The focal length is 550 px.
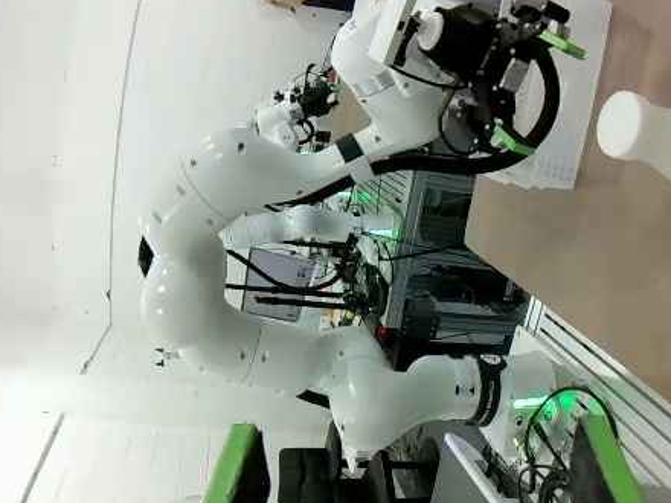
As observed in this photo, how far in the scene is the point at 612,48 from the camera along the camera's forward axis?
2.039 feet

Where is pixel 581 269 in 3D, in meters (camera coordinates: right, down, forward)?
(0.314, 0.020, 0.656)

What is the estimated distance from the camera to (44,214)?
4.464 metres

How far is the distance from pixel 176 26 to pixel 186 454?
3.382 metres

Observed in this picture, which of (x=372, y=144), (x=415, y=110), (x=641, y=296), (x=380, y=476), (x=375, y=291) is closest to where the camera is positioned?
(x=641, y=296)

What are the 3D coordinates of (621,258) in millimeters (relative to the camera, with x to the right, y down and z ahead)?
(329, 5, 578)

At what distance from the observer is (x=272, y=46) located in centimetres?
454.1

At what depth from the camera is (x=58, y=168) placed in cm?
439.6

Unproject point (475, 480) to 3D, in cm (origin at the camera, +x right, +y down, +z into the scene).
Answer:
(27.3, 45.9, 101.1)

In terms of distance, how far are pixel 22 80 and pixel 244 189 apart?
15.047 ft

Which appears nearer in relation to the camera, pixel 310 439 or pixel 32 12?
pixel 310 439

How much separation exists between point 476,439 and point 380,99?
2.700ft

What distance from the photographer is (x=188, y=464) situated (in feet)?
10.451

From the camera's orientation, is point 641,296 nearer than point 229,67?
Yes

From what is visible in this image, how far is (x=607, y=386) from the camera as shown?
2.456 ft

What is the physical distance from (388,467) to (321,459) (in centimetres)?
60.6

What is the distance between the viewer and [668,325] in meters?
0.489

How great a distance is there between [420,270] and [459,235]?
0.679 meters

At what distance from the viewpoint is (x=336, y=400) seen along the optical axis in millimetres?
808

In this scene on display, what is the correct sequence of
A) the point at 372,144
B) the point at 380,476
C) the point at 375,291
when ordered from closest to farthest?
the point at 372,144 → the point at 375,291 → the point at 380,476

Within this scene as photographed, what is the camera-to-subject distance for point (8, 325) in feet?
14.722

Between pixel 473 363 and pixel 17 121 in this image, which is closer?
pixel 473 363

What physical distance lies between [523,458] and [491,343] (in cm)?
155.3
